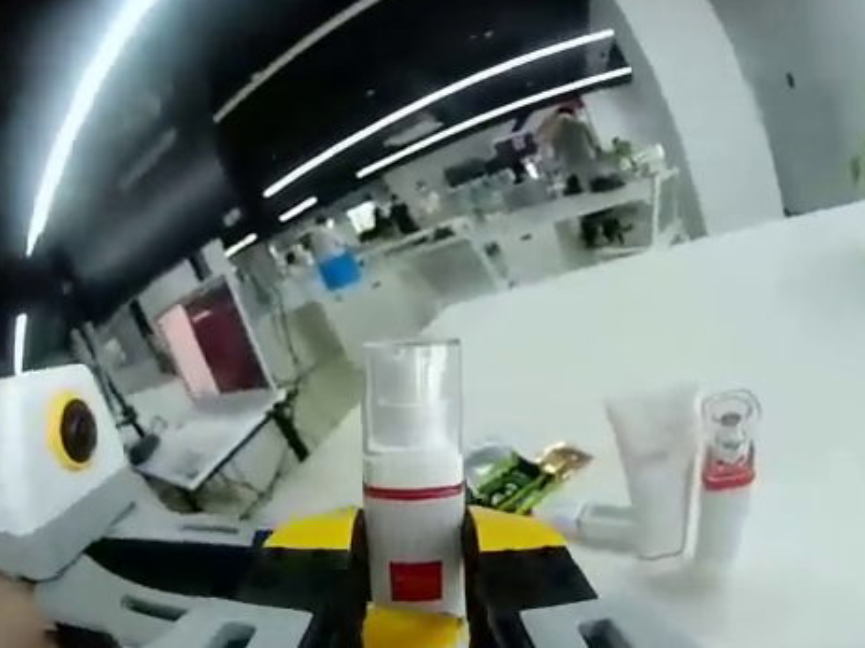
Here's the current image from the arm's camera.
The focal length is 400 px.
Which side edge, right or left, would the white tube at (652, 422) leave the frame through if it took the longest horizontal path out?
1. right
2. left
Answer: 2
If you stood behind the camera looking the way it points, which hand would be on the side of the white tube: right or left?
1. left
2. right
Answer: 2
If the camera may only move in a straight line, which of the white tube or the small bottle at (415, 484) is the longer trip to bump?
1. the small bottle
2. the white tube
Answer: 2
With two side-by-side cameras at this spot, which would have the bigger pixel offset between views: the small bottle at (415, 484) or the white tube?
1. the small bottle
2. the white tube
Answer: 1
